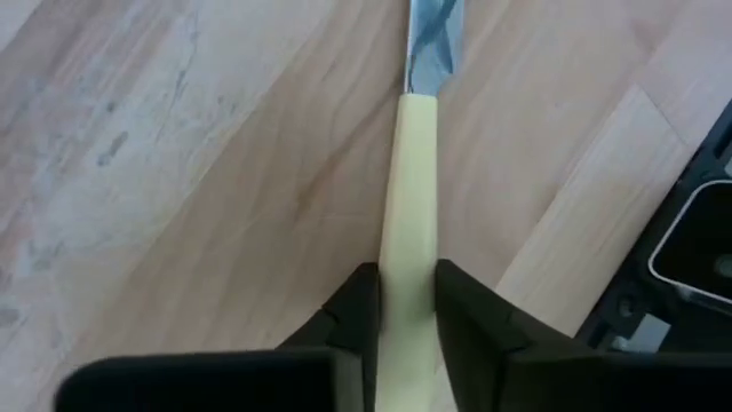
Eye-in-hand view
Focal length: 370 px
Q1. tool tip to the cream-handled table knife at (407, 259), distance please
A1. 0.9 cm.

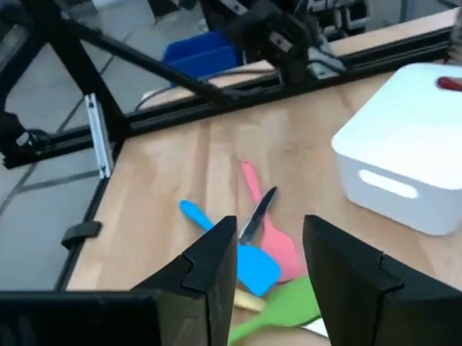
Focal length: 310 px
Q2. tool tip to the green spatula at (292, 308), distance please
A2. 21.2 cm.

